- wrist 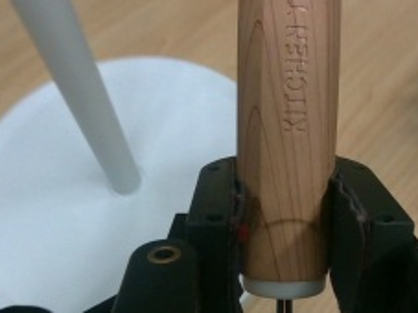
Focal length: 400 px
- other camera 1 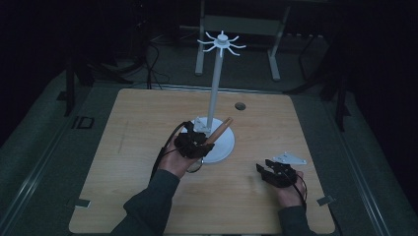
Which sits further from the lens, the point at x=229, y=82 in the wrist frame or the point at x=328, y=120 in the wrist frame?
the point at x=229, y=82 in the wrist frame

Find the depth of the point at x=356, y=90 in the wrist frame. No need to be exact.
0.30 meters

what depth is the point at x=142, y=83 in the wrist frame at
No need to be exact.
0.30 meters

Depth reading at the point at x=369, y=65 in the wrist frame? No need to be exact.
0.31 meters

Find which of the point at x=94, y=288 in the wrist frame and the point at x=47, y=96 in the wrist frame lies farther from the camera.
the point at x=47, y=96 in the wrist frame

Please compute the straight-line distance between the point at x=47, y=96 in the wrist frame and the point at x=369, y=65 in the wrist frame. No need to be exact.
0.24 meters

